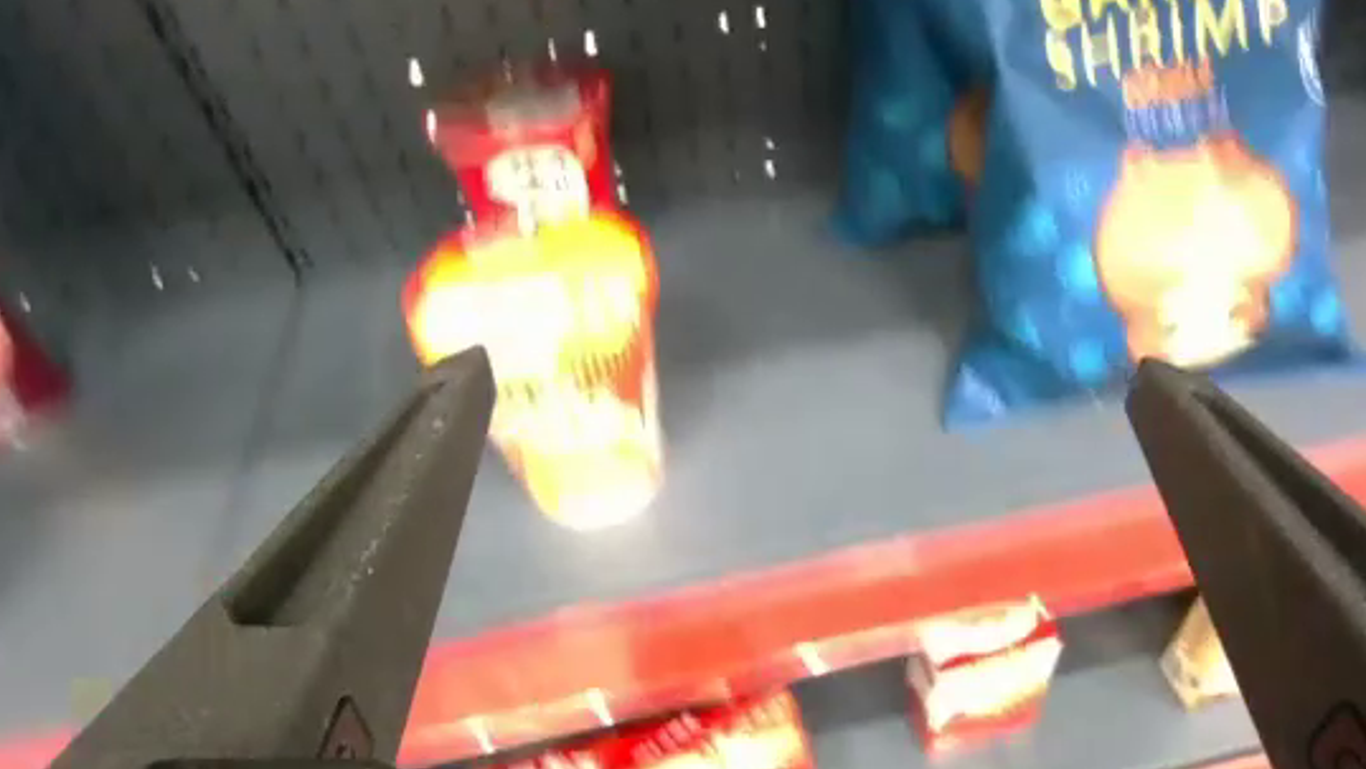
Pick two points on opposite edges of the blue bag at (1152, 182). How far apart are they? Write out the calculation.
True span ≈ 14.9 cm
Edge pixels: (983, 186), (1323, 178)
Span in the image = √((1323 - 983)² + (186 - 178)²) = 340 px
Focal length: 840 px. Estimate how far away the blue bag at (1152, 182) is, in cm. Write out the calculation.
Distance from the camera = focal length · true span / span in the image = 840 · 14.9 / 340 = 36.8 cm
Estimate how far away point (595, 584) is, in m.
0.353
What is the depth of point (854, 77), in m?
0.525
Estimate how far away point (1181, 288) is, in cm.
36.5
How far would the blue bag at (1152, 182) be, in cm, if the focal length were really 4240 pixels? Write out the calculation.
Distance from the camera = focal length · true span / span in the image = 4240 · 14.9 / 340 = 185.8 cm
